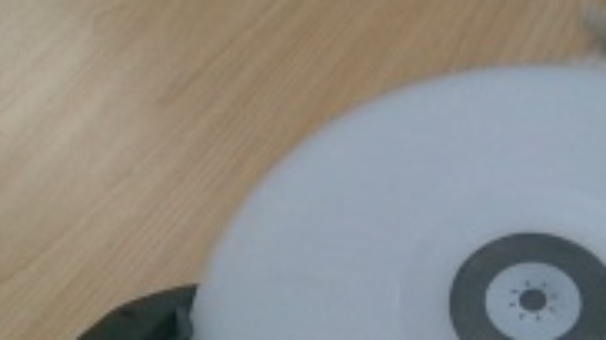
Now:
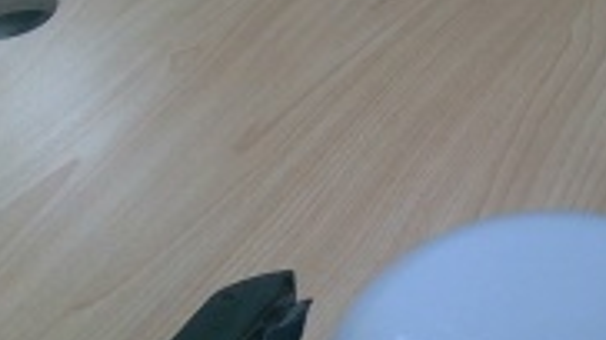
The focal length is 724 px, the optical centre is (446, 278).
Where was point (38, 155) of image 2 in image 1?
out of view
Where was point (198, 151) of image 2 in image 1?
[120, 111]
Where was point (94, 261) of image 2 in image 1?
[14, 234]
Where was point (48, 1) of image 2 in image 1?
out of view
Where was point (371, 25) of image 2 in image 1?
out of view
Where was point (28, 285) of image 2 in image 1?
out of view
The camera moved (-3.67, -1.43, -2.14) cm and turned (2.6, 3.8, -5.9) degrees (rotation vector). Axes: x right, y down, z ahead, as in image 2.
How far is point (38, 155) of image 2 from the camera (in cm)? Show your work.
Match in image 1: out of view, so can't triangulate
Estimated depth ≈ 28.8 cm
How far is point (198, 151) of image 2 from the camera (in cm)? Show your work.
Match in image 1: (120, 111)
Lens distortion: small
Corrected for the turn = (120, 111) rotated by (-2.6, -3.8, 5.9) degrees = (82, 105)
Shift in x = 82 − 198 = -116 px
Pixels from centre = 82 − 446 = -364 px
Depth = (focal length × move right − pixels from centre × move ahead) ÷ shift = (724 × (-3.67) − (-364) × (-2.14)) ÷ (-116) = (-2657.08 − 778.96) ÷ (-116) = -3436.04 ÷ (-116) = 29.6 cm
